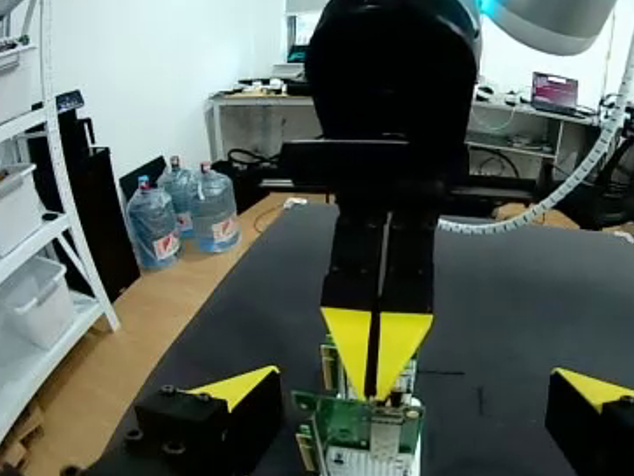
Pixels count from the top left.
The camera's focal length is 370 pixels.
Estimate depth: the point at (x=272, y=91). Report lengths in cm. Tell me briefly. The point at (x=272, y=91) appears at a camera distance of 263.6 centimetres.
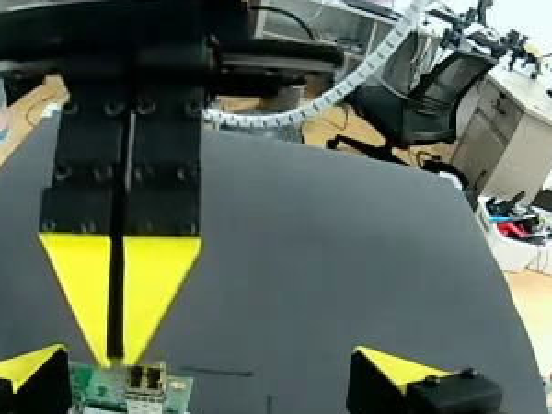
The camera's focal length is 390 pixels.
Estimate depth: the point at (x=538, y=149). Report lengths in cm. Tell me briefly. The point at (x=538, y=149) appears at a camera distance of 160.3 centimetres.
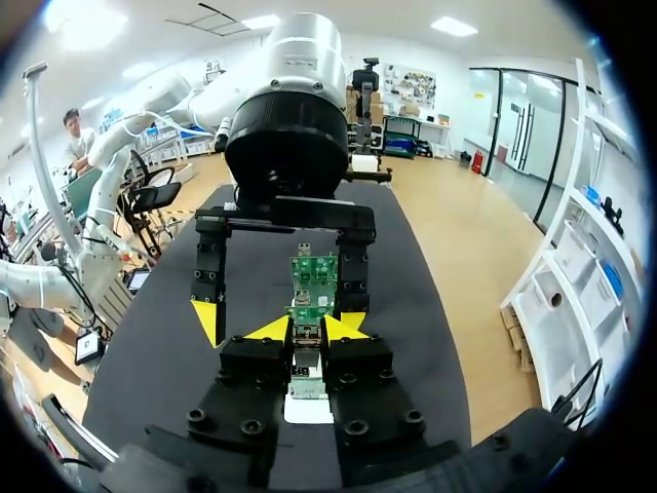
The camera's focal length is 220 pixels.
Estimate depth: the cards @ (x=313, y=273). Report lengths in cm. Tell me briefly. The cards @ (x=313, y=273) appears at a camera distance of 28.8 centimetres.
